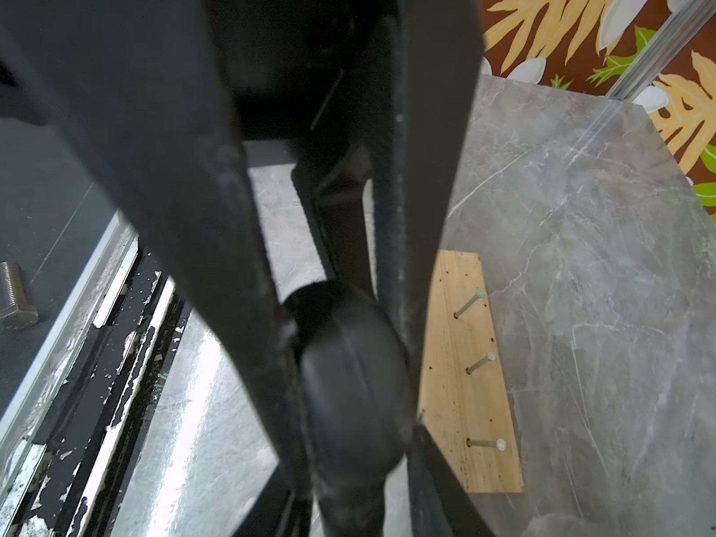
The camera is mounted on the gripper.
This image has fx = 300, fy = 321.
From where this photo was taken, how far away is the spot at x=330, y=233? Reply in plain English.
=> The camera is 3.5 inches from the spot at x=330, y=233.
Need depth of the spot at x=480, y=417 from the camera. Reply in plain English.
=> Around 9.8 inches.
Looking at this photo, what's the depth of the spot at x=674, y=240? Reply in plain English.
=> About 17.1 inches from the camera.
So how far away from us is the spot at x=658, y=198 in this picture? Reply in plain English.
=> The depth is 18.6 inches.
